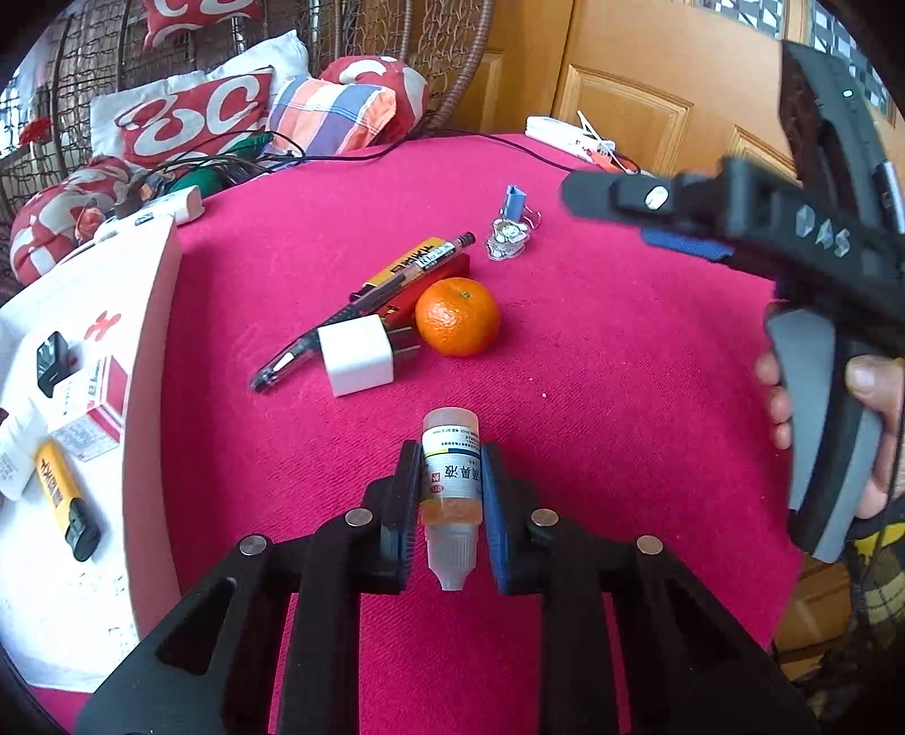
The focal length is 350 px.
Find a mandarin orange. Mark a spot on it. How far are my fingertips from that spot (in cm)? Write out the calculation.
Where the fingertips would meet: pixel (449, 469), depth ≈ 13.1 cm
Mandarin orange: pixel (459, 317), depth ≈ 15.8 cm
Ahead = object depth - fingertip depth = 15.8 - 13.1 = 2.7 cm
Right of the fingertips ≈ 0.4 cm
Down from the fingertips ≈ -6.3 cm
Straight-line distance = sqrt(ahead^2 + right^2 + down^2) = sqrt(2.7^2 + 0.4^2 + (-6.3)^2) = 6.9 cm
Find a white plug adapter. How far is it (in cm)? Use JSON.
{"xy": [357, 357], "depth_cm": 14.1}
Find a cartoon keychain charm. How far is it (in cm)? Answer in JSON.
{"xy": [508, 236], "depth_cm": 22.2}
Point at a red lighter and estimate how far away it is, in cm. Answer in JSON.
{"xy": [407, 303], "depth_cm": 17.7}
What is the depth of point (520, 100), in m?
0.468
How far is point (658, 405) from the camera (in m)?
0.165
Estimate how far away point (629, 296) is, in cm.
21.9
